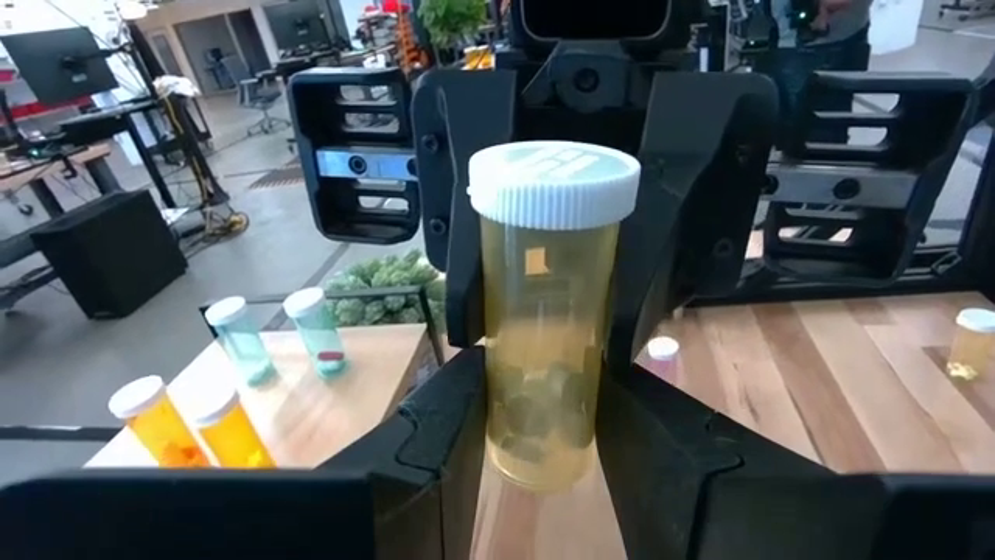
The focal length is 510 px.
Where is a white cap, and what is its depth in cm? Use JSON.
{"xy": [557, 185], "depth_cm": 7.4}
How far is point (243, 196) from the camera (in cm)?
452.8
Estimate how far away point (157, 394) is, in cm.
27.6
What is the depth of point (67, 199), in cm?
338.4
